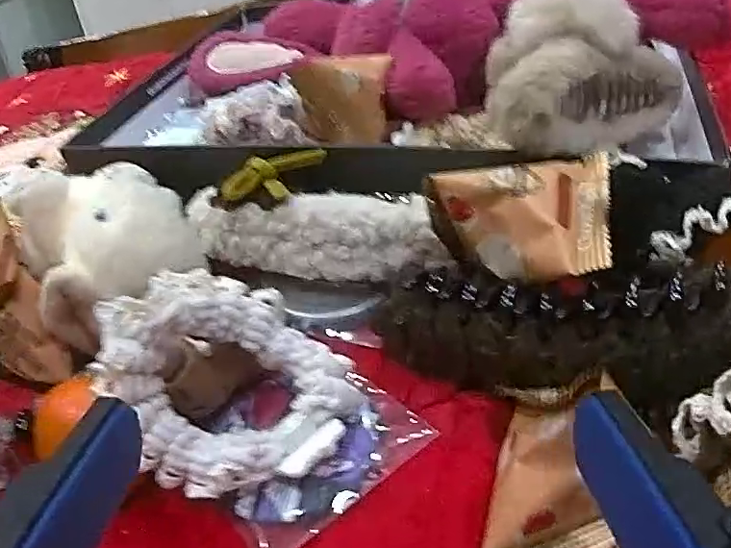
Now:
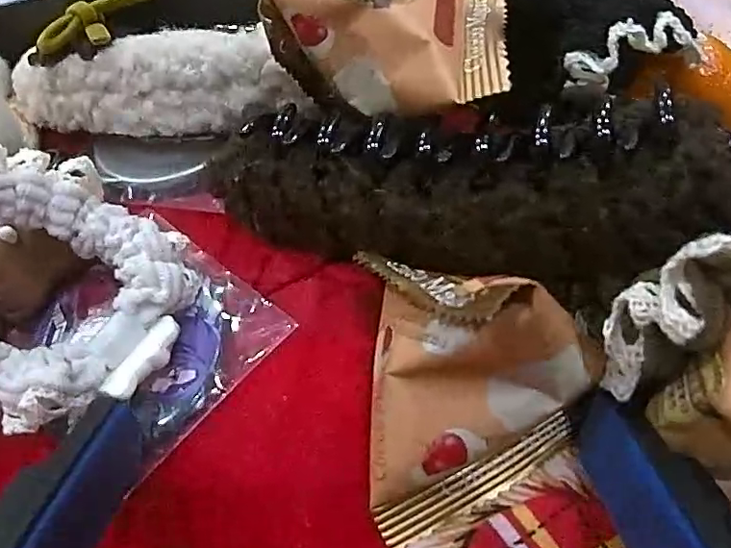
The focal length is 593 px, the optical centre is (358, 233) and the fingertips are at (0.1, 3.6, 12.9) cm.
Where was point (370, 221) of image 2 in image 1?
[501, 359]
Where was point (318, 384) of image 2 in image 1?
[451, 479]
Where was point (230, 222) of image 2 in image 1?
[383, 355]
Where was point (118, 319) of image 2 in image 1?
[296, 417]
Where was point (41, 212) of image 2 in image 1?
[238, 330]
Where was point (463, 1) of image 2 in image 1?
[576, 188]
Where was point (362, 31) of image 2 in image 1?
[500, 213]
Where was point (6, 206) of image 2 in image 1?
[211, 321]
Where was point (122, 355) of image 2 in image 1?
[296, 444]
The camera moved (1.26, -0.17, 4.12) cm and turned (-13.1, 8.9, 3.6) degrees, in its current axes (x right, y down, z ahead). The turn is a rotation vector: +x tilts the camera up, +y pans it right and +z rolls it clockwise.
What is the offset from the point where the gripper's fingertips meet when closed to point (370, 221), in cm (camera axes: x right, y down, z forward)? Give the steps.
Match in image 1: (501, 359)
Lens distortion: too large to triangulate
Depth by eye: about 12.5 cm
Right of the camera = (x - centre x) * depth / focal length = (370 - 358) * 12.5 / 593 = 0.3 cm
Down from the camera = (y - centre y) * depth / focal length = (221 - 233) * 12.5 / 593 = -0.3 cm
From the fingertips = (right, down, depth) - fingertips = (0.3, -0.3, 12.5) - (0.1, 3.6, 12.9) = (0.2, -3.9, -0.4) cm
Between the fingers? no
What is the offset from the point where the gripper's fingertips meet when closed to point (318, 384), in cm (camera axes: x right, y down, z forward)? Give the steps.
Match in image 1: (451, 479)
Lens distortion: too large to triangulate
Depth by eye: about 12.2 cm
Right of the camera = (x - centre x) * depth / focal length = (318 - 358) * 12.2 / 593 = -0.8 cm
Down from the camera = (y - centre y) * depth / focal length = (384 - 233) * 12.2 / 593 = 3.1 cm
From the fingertips = (right, down, depth) - fingertips = (-0.8, 3.1, 12.2) - (0.1, 3.6, 12.9) = (-0.9, -0.5, -0.7) cm
Between the fingers? yes
